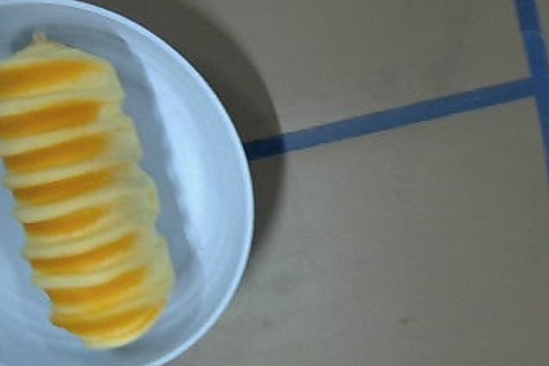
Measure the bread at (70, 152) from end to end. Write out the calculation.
Physical size ≈ 15.6 cm
Edges: (36, 35), (126, 343)
Apparent size = √((126 - 36)² + (343 - 35)²) = 321 px
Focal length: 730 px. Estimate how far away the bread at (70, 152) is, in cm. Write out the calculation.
Distance from the camera = focal length · physical size / apparent size = 730 · 15.6 / 321 = 35.5 cm
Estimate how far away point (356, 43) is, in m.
0.358
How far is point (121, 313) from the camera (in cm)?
34.9
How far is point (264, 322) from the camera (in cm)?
39.5
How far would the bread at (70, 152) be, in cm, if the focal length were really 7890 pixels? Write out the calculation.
Distance from the camera = focal length · physical size / apparent size = 7890 · 15.6 / 321 = 383.4 cm
